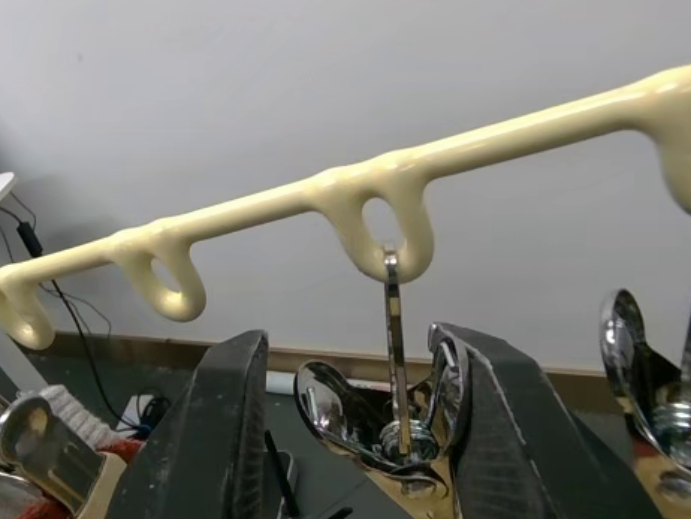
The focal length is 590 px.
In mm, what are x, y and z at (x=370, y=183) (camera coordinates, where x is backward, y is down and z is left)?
(-95, -12, -4)

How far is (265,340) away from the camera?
98mm

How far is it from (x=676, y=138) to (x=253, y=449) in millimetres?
69

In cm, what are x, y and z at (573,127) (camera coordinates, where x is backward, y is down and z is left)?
(-8.7, -1.9, -3.2)

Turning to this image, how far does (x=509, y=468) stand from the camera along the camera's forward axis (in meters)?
0.070

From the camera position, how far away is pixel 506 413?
72mm

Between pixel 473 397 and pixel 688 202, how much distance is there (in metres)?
0.041

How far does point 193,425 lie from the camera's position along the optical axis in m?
0.069

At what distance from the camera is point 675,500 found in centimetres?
9.3

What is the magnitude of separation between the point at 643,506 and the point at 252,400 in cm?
4.7

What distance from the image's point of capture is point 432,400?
0.312ft

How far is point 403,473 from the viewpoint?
0.325 feet

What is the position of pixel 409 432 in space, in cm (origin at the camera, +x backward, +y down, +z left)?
(-10.0, 3.0, -1.1)

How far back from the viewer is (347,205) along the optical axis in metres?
0.098

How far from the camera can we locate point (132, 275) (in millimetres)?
107
